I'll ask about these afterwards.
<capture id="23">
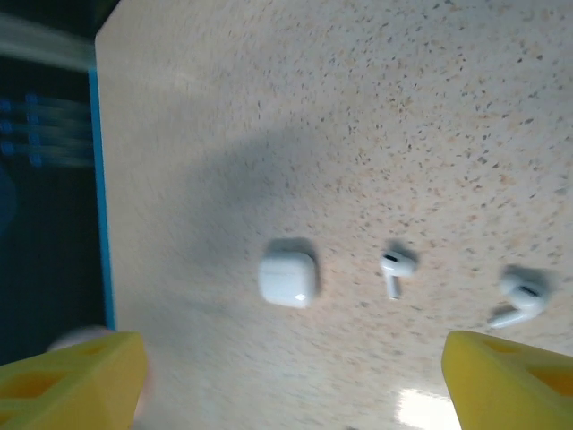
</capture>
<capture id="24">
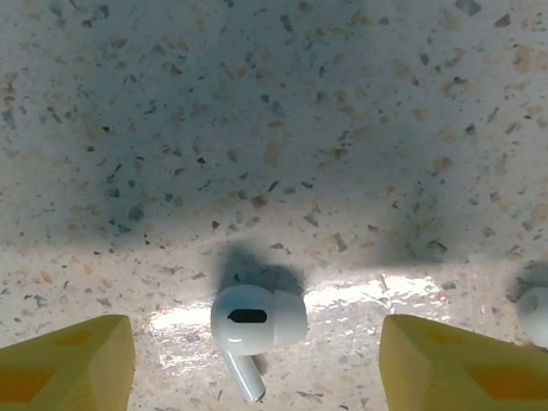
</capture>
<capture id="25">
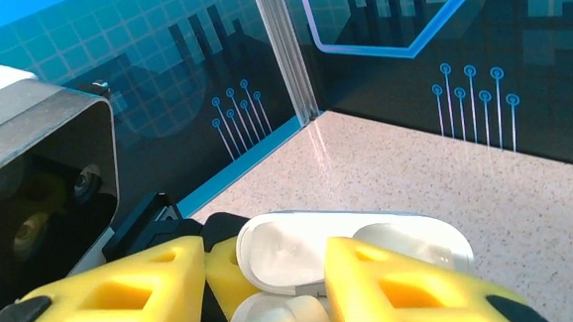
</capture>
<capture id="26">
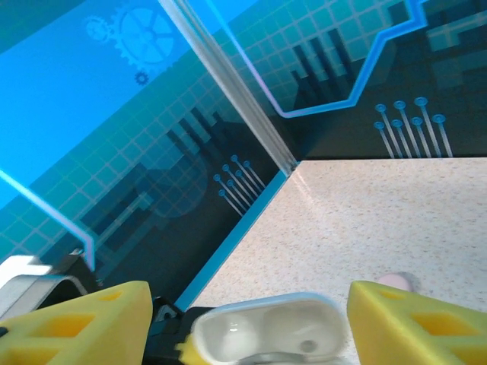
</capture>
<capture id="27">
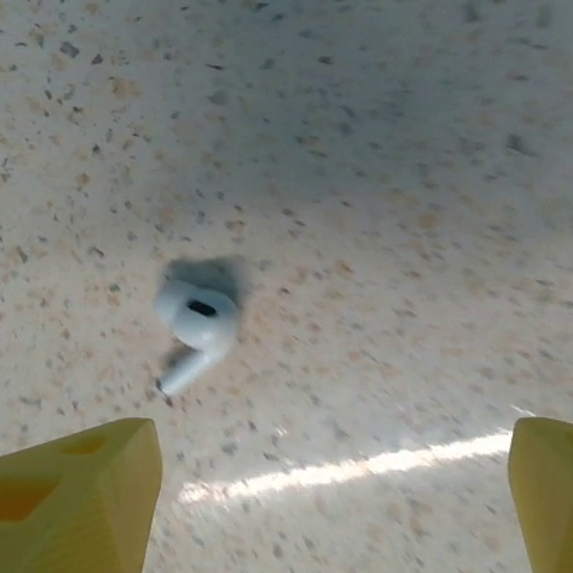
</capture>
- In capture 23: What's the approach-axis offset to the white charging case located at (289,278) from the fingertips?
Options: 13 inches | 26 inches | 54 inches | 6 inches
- 6 inches
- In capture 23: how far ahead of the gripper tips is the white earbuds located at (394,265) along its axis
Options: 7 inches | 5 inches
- 5 inches
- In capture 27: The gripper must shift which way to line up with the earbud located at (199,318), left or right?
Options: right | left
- left
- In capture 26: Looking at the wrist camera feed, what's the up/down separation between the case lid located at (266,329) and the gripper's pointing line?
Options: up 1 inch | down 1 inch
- down 1 inch
